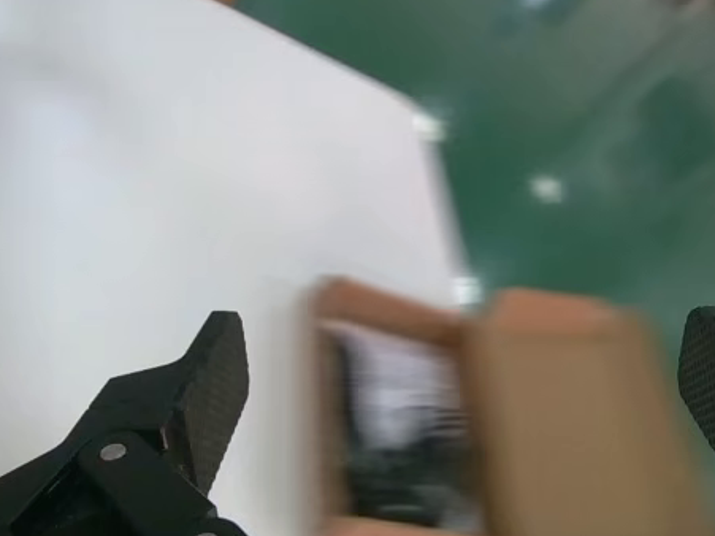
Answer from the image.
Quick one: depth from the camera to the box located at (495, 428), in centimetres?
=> 63.9cm
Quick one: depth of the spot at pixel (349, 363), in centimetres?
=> 66.4cm
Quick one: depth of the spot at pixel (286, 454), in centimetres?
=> 57.8cm
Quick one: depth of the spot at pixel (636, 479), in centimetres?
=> 65.9cm
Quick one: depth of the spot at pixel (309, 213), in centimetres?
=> 76.4cm
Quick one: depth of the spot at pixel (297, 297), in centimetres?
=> 68.4cm
